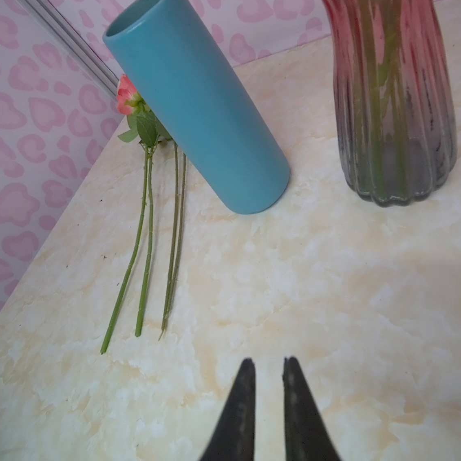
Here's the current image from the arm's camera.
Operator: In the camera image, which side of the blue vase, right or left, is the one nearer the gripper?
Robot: right
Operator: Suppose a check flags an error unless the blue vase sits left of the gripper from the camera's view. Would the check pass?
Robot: yes
